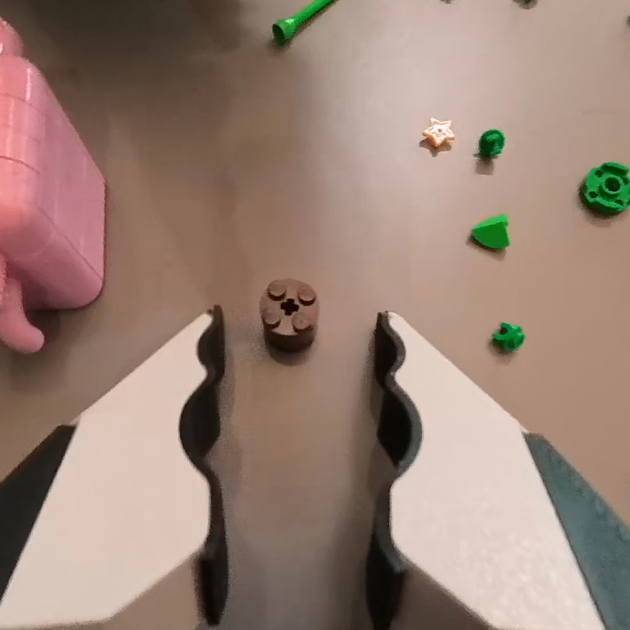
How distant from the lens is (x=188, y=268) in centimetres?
16.2

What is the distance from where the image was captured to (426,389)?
101 mm

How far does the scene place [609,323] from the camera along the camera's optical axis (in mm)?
159

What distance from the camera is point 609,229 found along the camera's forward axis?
170 millimetres

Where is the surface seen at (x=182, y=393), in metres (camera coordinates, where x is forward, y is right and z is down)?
(0.098, -0.025, 0.015)

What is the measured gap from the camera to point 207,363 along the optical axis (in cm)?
11.8

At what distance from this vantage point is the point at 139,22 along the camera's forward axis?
194 mm

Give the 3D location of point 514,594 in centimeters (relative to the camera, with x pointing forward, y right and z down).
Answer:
(6.4, 2.5, 3.5)

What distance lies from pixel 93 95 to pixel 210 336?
111mm

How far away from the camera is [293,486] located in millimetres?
140

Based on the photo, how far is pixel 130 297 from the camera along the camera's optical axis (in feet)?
0.520

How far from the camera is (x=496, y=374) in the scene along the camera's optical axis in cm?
15.3

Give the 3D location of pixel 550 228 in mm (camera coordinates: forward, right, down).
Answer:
(170, 72, -25)
